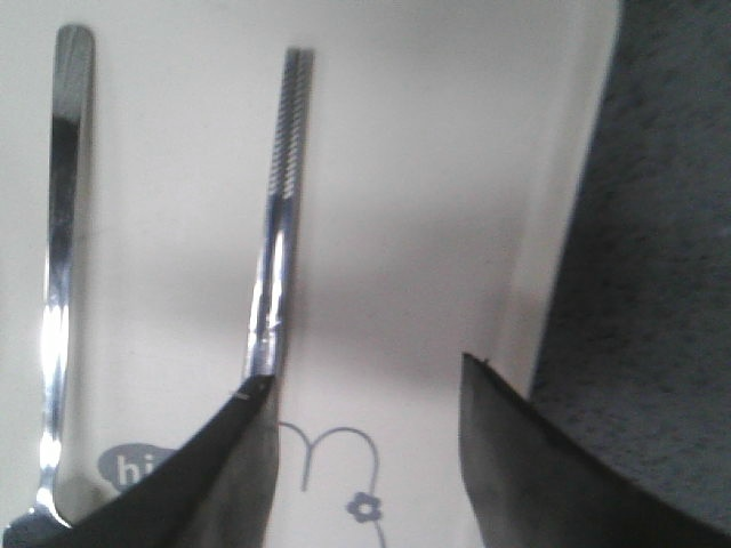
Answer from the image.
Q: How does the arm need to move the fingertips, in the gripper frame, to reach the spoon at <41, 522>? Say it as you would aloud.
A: left: four inches, down: two inches, forward: one inch
